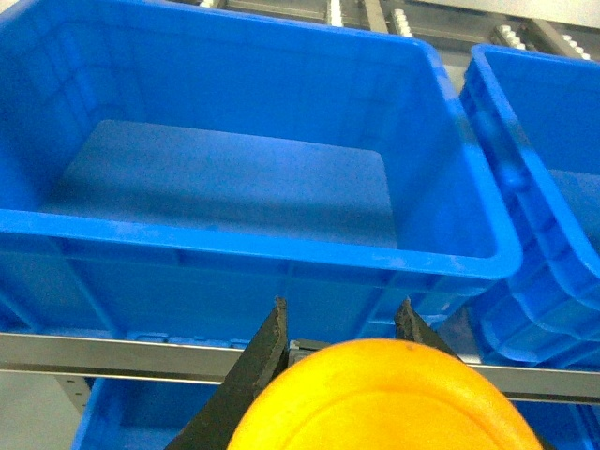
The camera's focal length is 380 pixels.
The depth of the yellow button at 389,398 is 2.7 in.
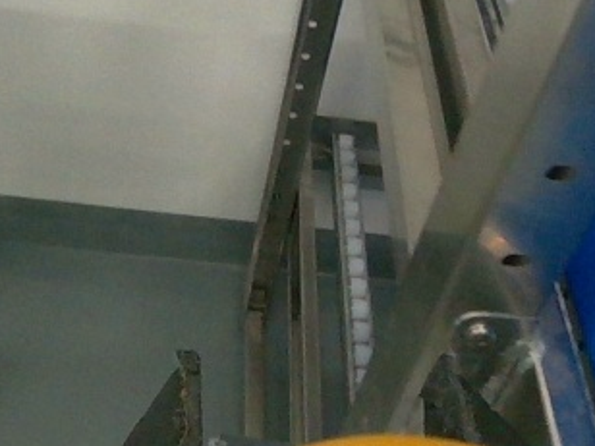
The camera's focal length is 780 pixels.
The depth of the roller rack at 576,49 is 11.1 in.
